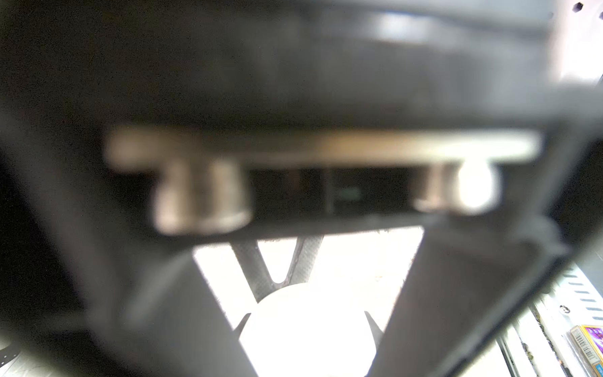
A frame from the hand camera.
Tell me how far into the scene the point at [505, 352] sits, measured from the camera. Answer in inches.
Looks like 10.5 inches.
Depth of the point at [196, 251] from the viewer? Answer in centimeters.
It's roughly 4.9 centimeters from the lens.
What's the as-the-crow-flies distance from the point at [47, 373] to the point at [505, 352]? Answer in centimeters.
Around 40.7 centimeters, point to point.
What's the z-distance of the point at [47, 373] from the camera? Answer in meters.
It's roughly 0.042 meters from the lens.
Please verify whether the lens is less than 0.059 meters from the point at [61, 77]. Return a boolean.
True
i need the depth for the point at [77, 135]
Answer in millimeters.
Approximately 31 millimeters.
